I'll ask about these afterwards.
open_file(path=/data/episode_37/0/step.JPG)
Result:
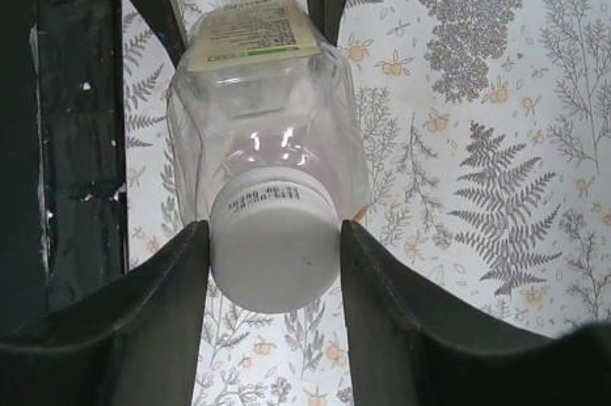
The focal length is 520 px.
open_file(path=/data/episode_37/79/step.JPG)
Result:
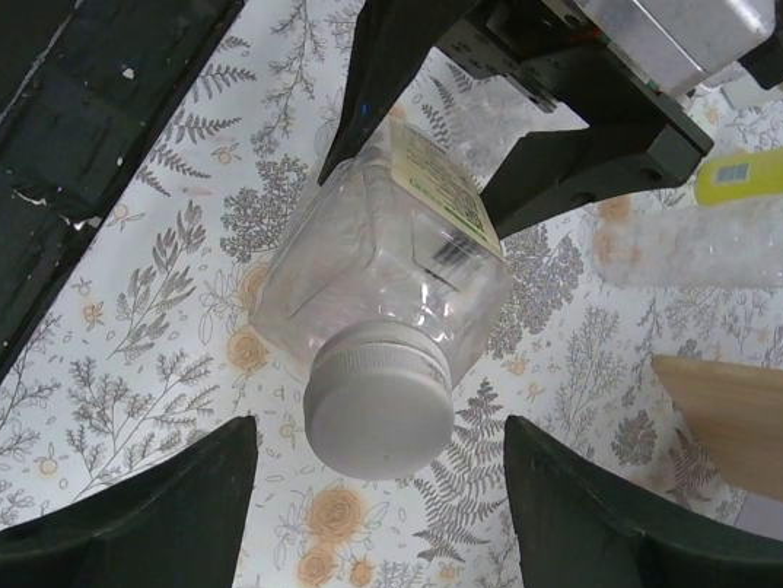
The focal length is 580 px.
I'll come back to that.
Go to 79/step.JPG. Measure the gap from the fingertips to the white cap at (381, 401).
0.3 in.
